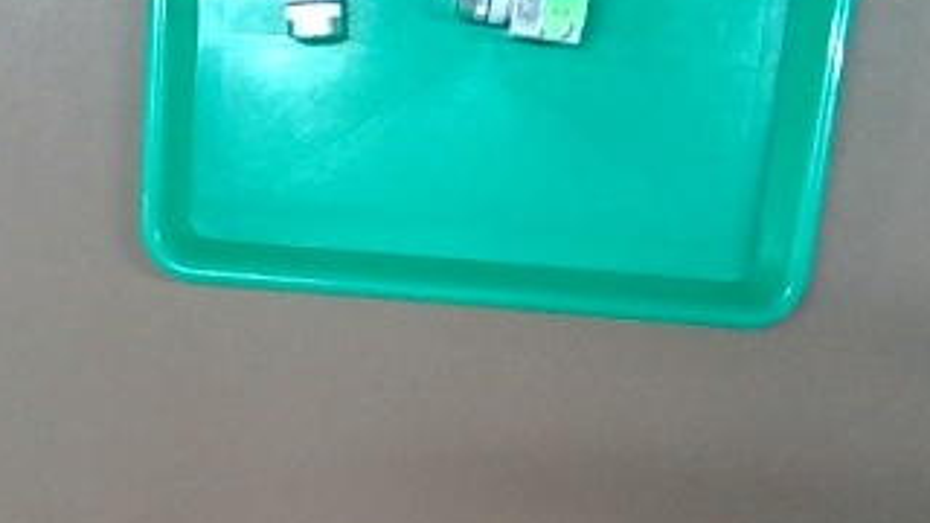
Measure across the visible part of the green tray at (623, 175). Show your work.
True size ≈ 33.4 cm
Edge pixels: (153, 18), (841, 60)
Size in the image = √((841 - 153)² + (60 - 18)²) = 689 px
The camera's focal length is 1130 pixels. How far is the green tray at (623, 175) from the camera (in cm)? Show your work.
Distance from the camera = focal length · true size / size in the image = 1130 · 33.4 / 689 = 54.8 cm
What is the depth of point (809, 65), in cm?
54.7
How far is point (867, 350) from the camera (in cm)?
59.2
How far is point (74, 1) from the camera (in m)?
0.575
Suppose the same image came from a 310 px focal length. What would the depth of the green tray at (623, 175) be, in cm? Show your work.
Distance from the camera = focal length · true size / size in the image = 310 · 33.4 / 689 = 15.0 cm
